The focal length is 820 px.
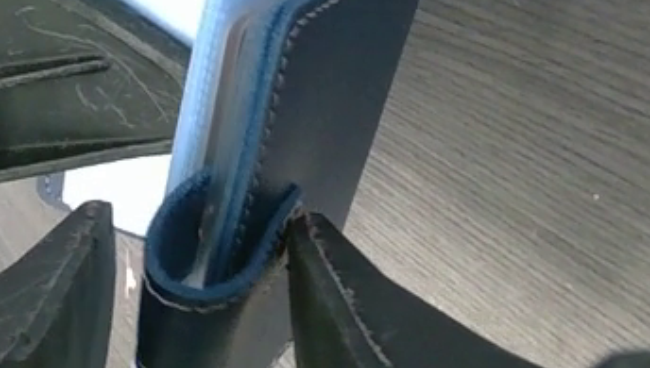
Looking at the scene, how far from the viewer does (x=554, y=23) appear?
0.814 feet

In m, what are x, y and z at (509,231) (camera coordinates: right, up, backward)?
(0.053, -0.014, -0.253)

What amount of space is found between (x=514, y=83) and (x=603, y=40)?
29mm

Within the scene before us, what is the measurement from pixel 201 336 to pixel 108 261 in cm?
2.0

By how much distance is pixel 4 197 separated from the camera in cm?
51.6

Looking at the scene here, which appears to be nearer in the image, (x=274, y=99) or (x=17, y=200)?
(x=274, y=99)

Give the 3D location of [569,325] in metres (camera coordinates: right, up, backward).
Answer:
(0.066, -0.039, -0.238)

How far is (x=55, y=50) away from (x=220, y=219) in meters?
0.083

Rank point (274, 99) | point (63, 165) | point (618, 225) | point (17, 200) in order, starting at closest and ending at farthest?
1. point (274, 99)
2. point (63, 165)
3. point (618, 225)
4. point (17, 200)

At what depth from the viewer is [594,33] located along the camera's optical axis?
23.9 cm

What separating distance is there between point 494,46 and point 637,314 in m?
0.089

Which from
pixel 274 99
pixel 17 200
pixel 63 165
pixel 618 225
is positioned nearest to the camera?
pixel 274 99

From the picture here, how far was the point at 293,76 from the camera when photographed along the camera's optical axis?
0.413 feet

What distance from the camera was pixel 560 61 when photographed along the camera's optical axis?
24.6 centimetres

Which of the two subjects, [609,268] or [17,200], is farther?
[17,200]

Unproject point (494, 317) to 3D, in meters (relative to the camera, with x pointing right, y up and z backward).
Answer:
(0.049, -0.040, -0.256)

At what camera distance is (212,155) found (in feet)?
0.410

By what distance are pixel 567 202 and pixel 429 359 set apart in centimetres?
17.0

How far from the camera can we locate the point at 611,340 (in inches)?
9.07

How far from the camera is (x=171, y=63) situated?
0.587ft

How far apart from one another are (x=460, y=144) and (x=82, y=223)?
6.44 inches

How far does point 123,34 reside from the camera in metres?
0.178

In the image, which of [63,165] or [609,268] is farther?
[609,268]
